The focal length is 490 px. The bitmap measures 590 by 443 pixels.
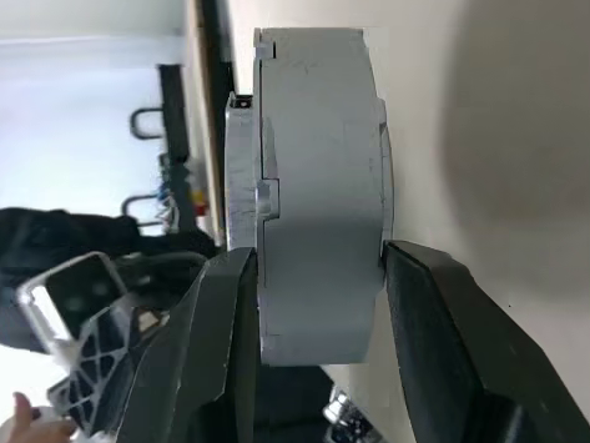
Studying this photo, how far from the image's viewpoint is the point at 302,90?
3.96 inches

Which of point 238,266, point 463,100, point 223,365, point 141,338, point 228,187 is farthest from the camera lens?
point 141,338

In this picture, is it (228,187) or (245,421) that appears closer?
(245,421)

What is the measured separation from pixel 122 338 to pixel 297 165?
15.9 cm

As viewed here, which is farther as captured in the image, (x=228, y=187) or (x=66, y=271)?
(x=66, y=271)

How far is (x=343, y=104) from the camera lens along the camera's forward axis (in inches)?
3.87

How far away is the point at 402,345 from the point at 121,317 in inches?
6.64

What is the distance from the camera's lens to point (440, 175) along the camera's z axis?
17.0 centimetres

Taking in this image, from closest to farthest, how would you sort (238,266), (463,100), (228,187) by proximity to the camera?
(238,266)
(228,187)
(463,100)

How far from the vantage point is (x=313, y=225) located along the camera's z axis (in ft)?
0.304

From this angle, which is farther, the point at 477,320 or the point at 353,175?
the point at 353,175

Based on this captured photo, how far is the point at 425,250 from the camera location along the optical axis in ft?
0.303

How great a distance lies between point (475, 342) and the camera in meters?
0.068

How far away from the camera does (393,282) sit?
0.095m

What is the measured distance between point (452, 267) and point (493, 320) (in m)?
0.013

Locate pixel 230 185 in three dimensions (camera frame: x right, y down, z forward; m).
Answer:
(-0.015, -0.008, 0.115)

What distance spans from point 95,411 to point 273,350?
151 mm

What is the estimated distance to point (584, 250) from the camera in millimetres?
116

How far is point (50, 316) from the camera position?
0.246 meters

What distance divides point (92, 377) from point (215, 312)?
0.179 metres

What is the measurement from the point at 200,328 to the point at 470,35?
12.1cm

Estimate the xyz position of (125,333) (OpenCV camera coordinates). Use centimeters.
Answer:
(-7.6, 5.1, 21.7)

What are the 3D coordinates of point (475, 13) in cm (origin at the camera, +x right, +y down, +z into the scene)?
(5.1, -5.9, 14.0)
